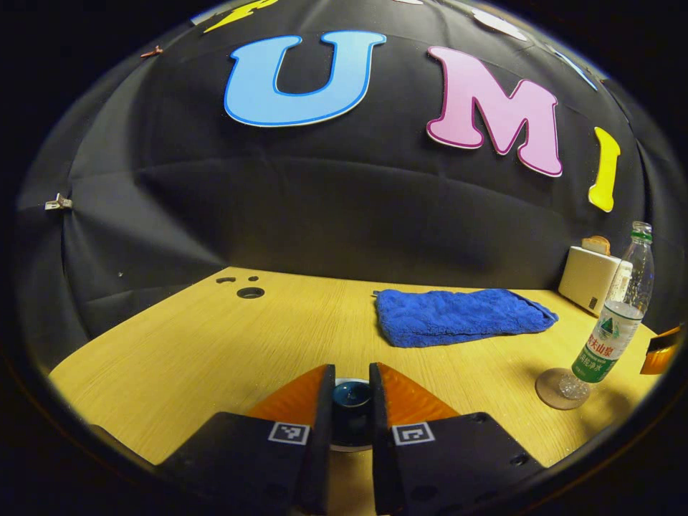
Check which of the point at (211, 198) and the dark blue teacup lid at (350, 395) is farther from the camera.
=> The point at (211, 198), I'd say.
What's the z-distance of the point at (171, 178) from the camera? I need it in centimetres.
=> Around 40.6 centimetres.
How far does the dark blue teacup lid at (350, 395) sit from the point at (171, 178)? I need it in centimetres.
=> 59.9 centimetres
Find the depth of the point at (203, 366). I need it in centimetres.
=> That's 19.7 centimetres.
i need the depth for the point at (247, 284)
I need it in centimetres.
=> 45.7 centimetres.
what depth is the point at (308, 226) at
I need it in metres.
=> I'd say 0.452 metres.
